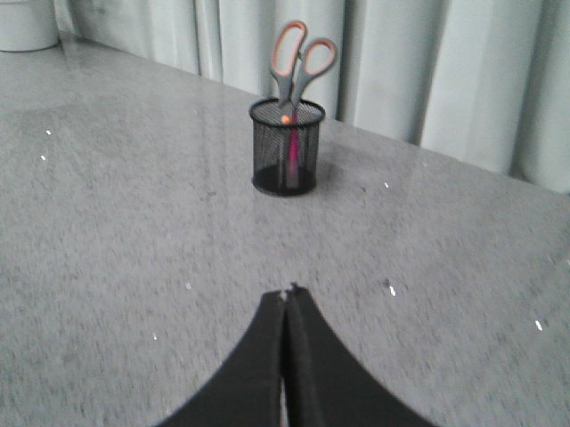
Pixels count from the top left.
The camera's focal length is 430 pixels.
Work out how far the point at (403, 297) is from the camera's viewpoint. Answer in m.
It's about 0.389 metres away.
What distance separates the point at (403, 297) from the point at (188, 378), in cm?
I get 19.4 centimetres.
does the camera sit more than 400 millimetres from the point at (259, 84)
Yes.
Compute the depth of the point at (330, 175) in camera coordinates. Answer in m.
Around 0.574 metres.
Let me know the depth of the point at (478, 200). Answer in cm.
Approximately 53.3 centimetres.
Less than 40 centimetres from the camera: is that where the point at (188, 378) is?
Yes.
